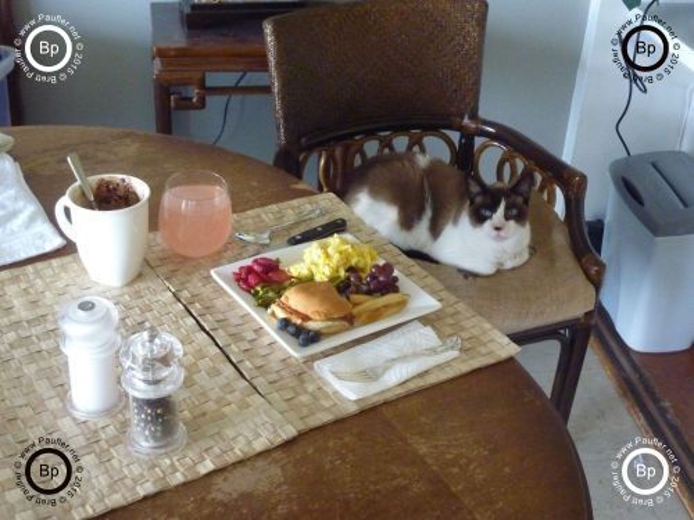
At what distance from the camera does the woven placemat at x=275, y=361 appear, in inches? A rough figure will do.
59 in
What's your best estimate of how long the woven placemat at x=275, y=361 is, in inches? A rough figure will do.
16 in
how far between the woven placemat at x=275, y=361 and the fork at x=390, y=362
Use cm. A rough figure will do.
13 cm
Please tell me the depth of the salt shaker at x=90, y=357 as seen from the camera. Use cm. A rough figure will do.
137 cm
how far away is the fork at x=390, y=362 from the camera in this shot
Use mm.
1495 mm
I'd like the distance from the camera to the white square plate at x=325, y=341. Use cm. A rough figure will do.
151 cm
